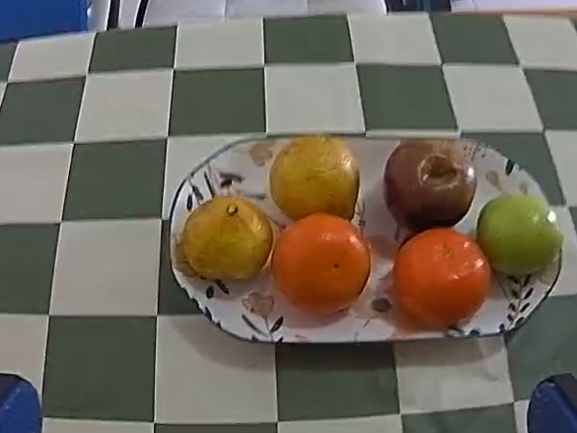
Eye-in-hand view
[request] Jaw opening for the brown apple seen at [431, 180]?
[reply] Approx. 6.3cm
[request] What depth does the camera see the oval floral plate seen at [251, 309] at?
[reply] Approx. 39.6cm
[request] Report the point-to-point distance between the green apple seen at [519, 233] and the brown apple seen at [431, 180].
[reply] Approx. 6.8cm
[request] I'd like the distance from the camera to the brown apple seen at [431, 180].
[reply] Approx. 38.8cm
